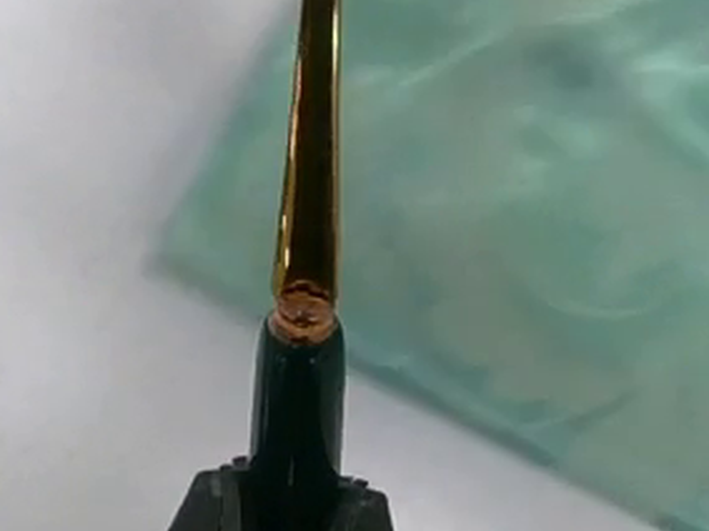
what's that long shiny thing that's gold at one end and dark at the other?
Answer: it looks like some kind of utensil with a dark handle and a gold upper part.
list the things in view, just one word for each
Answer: utensil, mat, gripper, table
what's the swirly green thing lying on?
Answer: on a pale, whitish surface
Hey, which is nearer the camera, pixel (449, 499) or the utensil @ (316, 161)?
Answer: the utensil @ (316, 161)
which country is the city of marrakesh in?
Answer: marrakesh is in morocco.
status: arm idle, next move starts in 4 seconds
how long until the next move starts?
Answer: the next move starts in 4 seconds.
